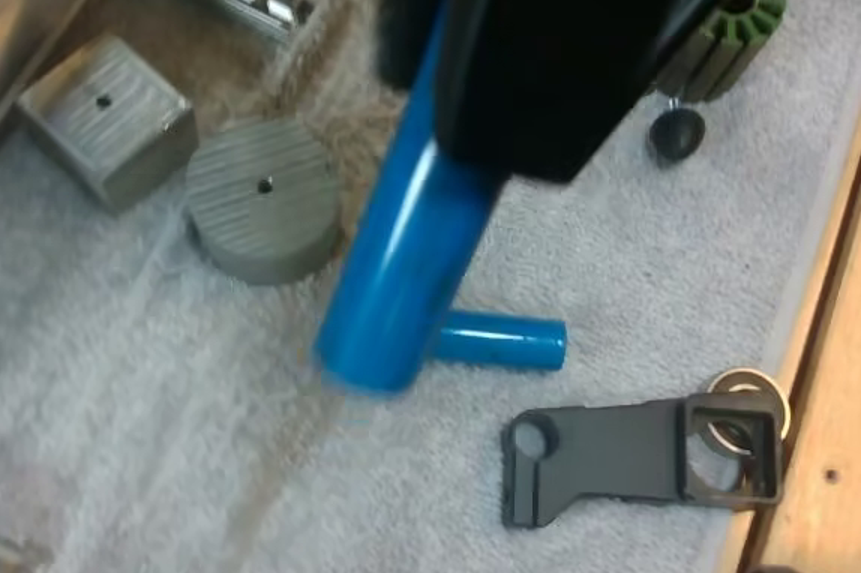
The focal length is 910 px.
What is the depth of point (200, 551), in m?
0.293
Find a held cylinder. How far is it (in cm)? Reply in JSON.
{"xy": [404, 243], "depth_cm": 13.4}
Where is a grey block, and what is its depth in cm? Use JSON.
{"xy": [107, 117], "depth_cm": 29.6}
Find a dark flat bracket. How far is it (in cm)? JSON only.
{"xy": [638, 455], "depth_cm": 30.5}
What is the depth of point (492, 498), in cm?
30.9
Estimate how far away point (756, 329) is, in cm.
33.7
